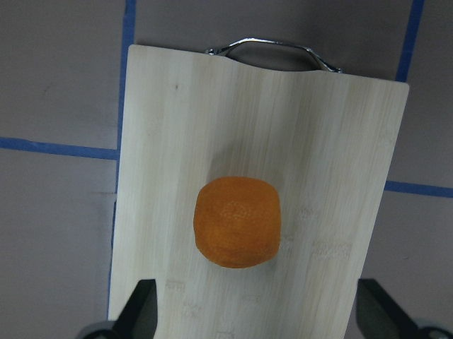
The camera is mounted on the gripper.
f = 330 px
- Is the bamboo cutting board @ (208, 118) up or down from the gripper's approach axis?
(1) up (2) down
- 1
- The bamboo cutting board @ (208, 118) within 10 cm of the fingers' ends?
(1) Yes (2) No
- 2
